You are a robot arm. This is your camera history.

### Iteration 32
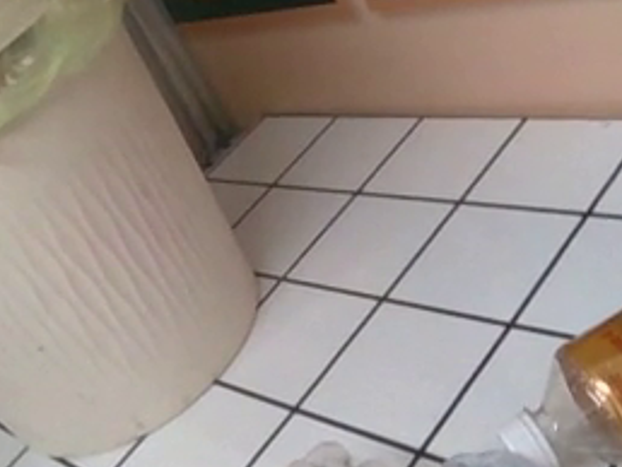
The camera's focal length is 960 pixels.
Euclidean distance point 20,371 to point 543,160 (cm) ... 38.7
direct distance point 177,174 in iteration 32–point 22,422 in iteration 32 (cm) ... 20.2
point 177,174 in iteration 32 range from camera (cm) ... 61.0

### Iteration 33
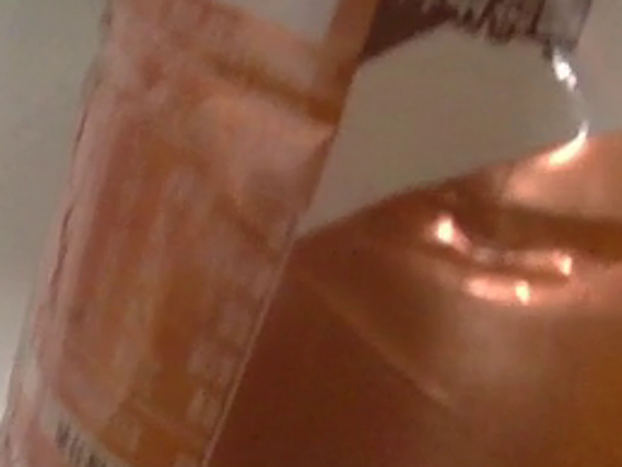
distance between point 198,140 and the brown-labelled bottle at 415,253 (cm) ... 1.6
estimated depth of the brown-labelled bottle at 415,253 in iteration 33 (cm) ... 6.0

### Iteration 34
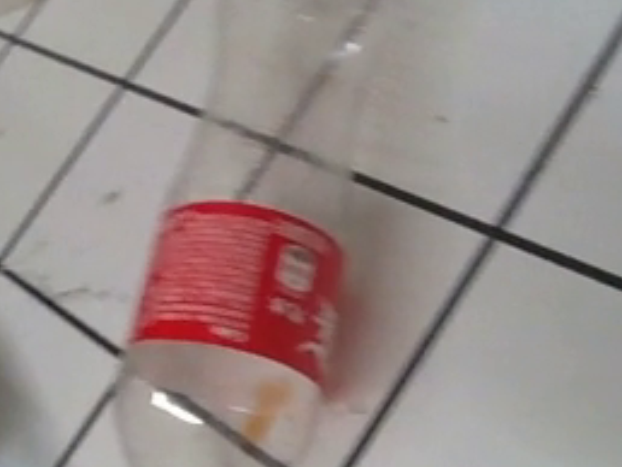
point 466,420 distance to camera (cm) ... 28.4
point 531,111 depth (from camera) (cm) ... 32.4
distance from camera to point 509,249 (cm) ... 30.4
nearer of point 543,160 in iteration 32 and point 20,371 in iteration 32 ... point 20,371 in iteration 32
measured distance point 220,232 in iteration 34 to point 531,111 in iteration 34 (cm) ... 11.6
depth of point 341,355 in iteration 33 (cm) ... 6.1
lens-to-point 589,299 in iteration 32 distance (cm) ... 56.5
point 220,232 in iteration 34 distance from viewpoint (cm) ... 27.9
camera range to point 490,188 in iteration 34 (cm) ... 31.8
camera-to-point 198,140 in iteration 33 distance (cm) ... 6.2
